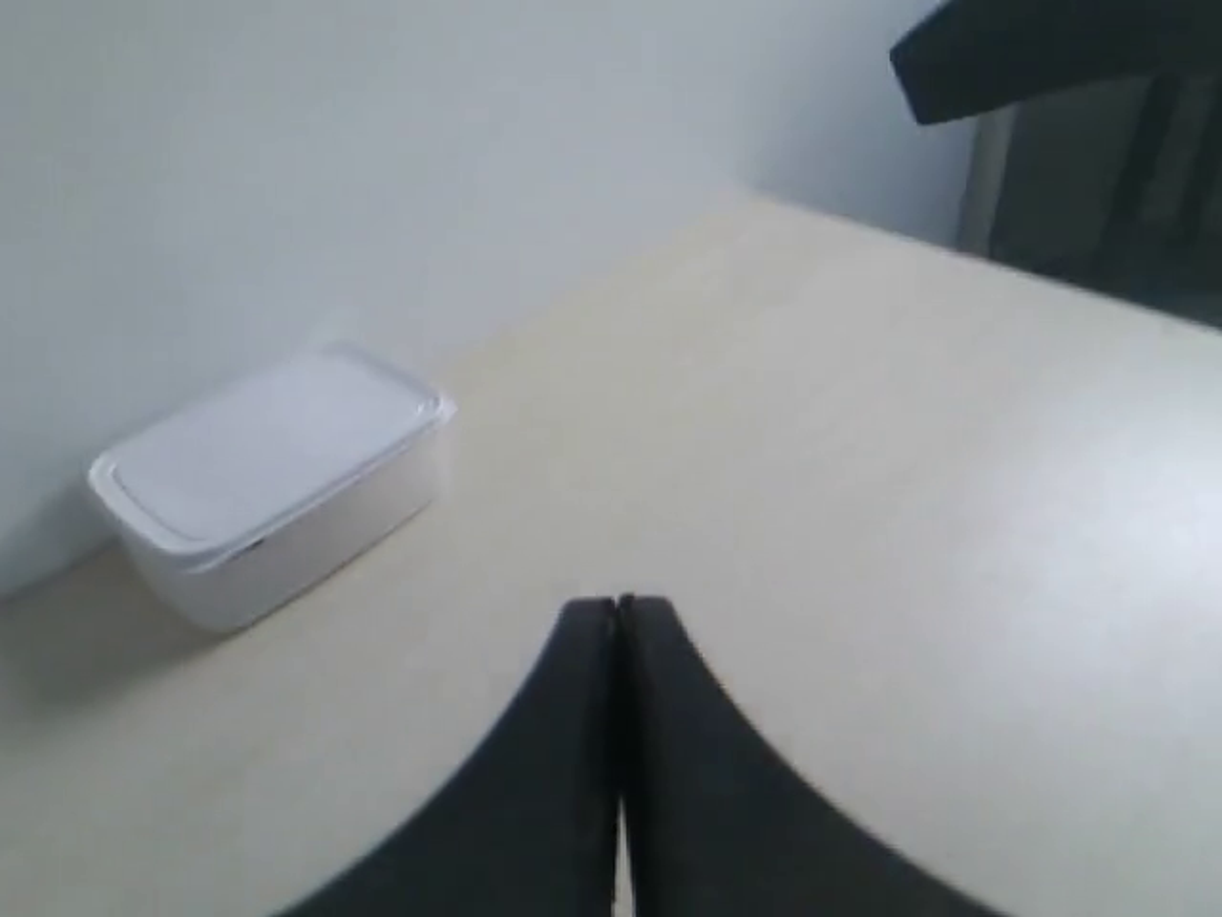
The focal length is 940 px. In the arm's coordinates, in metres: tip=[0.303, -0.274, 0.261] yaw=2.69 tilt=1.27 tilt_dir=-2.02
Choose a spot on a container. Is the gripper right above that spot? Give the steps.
Container: pixel (270, 480)
Going straight down, the gripper lands: below the picture
Offset right in the picture ≈ -0.189 m
Offset up in the picture ≈ 0.315 m
Picture right, in the arm's axes = (cos(yaw), sin(yaw)) = (cos(2.69), sin(2.69)) = (-0.900, 0.436)
Picture up, in the arm's axes = (-sin(yaw), cos(yaw)) = (-0.436, -0.900)
Move = offset right × picture right + offset up × picture up = -0.189 × (-0.900, 0.436) + 0.315 × (-0.436, -0.900) = (0.033, -0.366) m
New position = tip + move = (0.303, -0.274) + (0.033, -0.366) = (0.336, -0.640) m
Length of the move = √(0.033² + (-0.366)²) = 0.367 m
Lined up (within 0.02 m)? 0.367 ≥ 0.02, so no
